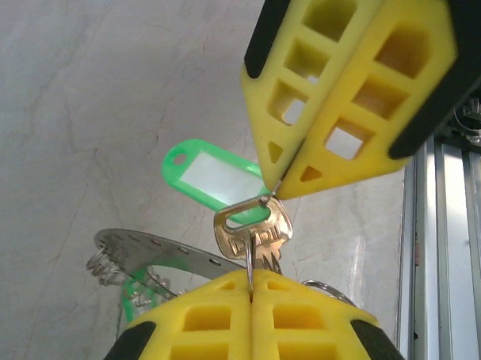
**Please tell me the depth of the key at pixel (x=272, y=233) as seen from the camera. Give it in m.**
0.101

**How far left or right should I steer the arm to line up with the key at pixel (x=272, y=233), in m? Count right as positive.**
+0.007

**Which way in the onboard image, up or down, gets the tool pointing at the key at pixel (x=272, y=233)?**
up

